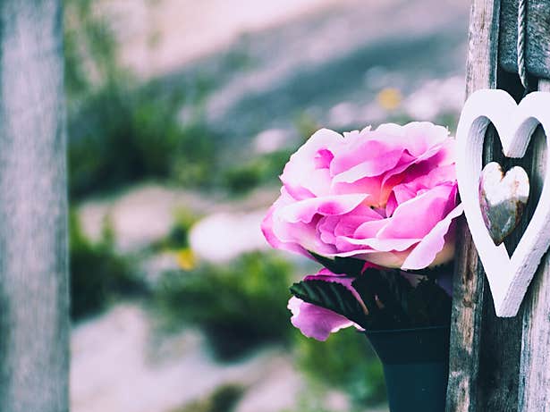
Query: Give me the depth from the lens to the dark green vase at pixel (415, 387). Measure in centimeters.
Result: 84.1 cm.
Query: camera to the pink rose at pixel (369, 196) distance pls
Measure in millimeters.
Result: 820 mm.
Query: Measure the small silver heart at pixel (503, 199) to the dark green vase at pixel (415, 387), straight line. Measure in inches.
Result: 6.4 in.
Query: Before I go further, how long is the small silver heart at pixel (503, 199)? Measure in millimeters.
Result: 45 mm.
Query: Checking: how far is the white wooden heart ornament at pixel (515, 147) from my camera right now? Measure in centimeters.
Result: 74.4 cm.
